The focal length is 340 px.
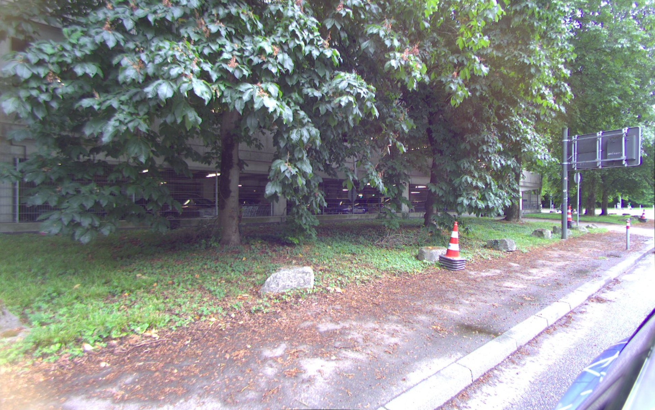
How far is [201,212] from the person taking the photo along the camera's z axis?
38.1 feet

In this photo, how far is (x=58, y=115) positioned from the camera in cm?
412

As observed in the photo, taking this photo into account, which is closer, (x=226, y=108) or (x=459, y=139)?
(x=226, y=108)

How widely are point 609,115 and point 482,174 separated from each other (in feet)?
46.8

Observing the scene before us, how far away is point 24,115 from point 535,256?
1012 cm

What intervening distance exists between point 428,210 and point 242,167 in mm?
7545

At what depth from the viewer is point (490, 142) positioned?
27.8 ft

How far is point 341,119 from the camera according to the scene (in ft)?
14.3

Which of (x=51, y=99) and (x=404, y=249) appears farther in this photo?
(x=404, y=249)

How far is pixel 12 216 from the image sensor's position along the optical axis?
8298 millimetres

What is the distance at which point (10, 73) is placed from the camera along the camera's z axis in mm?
3134

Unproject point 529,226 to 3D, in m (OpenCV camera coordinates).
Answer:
(9.51, 1.13, 15.59)

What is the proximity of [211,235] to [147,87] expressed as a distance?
508 centimetres

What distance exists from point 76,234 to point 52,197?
54 centimetres

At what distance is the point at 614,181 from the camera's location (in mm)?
32319

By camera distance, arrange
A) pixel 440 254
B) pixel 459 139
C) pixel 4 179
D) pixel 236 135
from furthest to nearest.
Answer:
pixel 459 139, pixel 440 254, pixel 236 135, pixel 4 179

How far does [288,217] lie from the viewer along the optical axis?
25.6ft

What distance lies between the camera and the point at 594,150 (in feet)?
42.2

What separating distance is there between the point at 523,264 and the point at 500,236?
4268 millimetres

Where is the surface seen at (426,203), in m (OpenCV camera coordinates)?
(3.77, 0.07, 12.33)

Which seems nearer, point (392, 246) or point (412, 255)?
point (412, 255)

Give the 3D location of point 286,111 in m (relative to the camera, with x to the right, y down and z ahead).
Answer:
(-0.38, -0.87, 3.44)

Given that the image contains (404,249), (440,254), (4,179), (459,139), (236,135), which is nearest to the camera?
(4,179)
